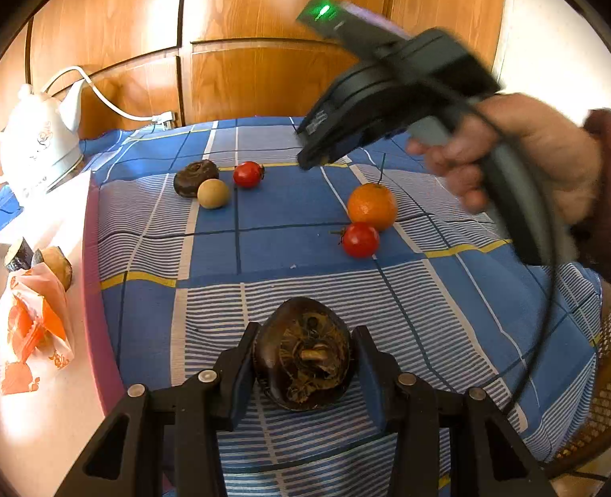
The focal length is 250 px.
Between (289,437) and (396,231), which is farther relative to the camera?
(396,231)

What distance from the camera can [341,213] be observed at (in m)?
0.212

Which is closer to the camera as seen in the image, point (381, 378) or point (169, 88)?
point (381, 378)

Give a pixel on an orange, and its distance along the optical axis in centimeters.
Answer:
[372,207], 18.1 centimeters

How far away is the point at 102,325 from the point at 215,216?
0.122 metres

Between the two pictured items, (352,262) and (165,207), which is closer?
(352,262)

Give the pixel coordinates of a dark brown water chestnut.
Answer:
(304, 359)

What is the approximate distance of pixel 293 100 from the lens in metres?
0.429

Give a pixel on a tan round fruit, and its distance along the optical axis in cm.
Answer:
[213,193], 18.5 cm

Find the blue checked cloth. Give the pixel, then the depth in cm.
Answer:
(268, 243), 17.4 cm

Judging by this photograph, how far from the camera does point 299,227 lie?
190 mm

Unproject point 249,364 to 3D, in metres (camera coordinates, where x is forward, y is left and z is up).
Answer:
(0.086, 0.022, -0.044)

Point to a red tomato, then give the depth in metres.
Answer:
(360,239), 0.161 metres

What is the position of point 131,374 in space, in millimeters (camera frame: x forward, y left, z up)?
(89, 89, -62)

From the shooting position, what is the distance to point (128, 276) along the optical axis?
12.7 cm

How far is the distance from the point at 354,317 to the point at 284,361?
0.063 m

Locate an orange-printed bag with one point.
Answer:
[33,327]

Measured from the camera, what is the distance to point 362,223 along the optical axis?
16.7 centimetres

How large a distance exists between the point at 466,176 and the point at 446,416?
0.114m

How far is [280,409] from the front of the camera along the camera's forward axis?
90 millimetres

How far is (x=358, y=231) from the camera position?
162 mm

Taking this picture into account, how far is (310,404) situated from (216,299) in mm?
79

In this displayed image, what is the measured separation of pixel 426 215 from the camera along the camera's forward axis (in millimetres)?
226
